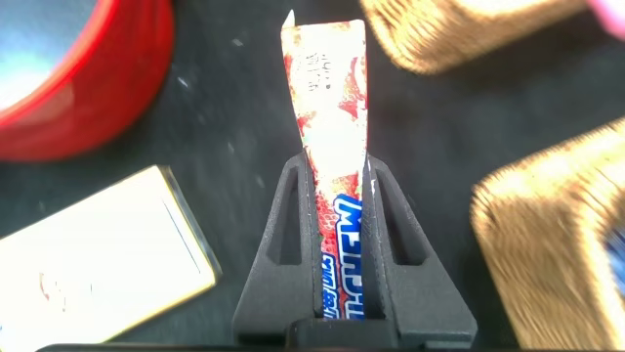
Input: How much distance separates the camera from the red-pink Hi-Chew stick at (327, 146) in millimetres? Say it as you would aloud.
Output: one hundred four millimetres
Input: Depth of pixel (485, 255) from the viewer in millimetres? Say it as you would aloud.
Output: one hundred seventy-nine millimetres
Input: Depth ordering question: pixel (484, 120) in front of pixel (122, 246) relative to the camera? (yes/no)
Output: no
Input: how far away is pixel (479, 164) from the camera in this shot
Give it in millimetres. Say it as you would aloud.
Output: one hundred eighty-one millimetres
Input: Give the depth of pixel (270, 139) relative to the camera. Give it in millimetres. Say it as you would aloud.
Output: one hundred seventy millimetres
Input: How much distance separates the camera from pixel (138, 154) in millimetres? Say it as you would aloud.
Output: one hundred sixty-two millimetres
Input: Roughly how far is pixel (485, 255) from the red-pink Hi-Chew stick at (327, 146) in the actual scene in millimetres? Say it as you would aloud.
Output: one hundred thirty-two millimetres
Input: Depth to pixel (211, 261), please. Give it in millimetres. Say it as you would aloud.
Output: one hundred sixty-three millimetres
